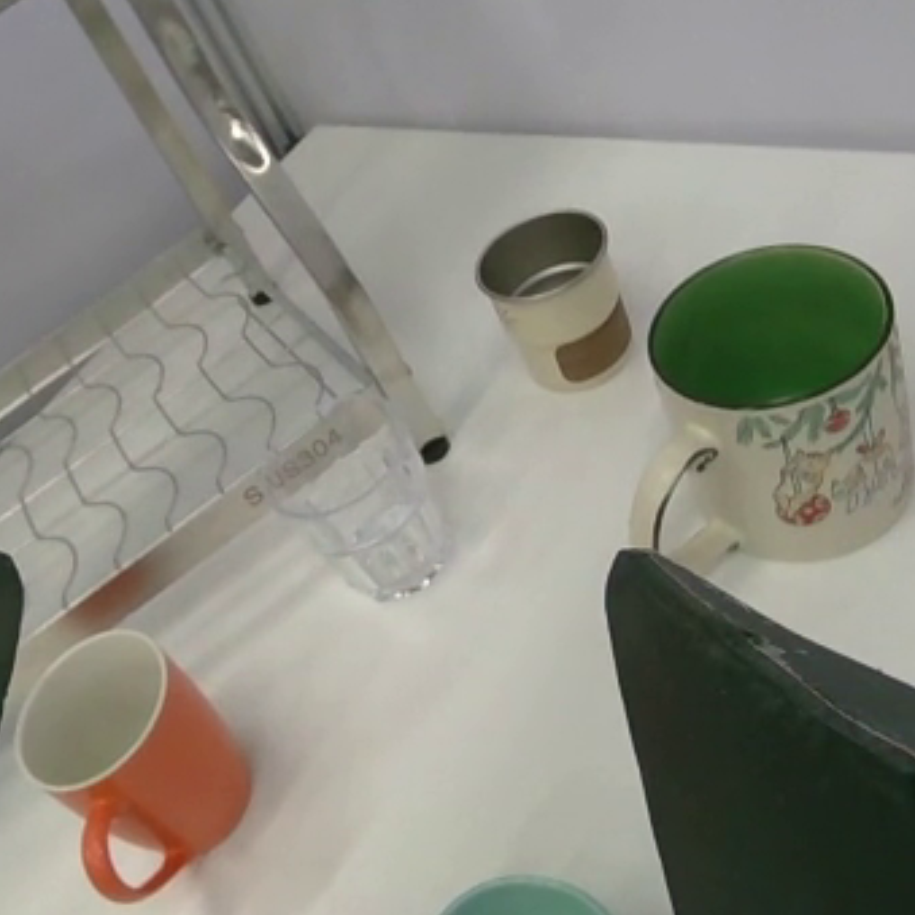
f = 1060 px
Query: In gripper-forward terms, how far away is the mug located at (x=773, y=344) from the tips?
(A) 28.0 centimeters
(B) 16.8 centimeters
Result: A
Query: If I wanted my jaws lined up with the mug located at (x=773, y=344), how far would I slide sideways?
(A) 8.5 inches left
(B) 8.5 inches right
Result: B
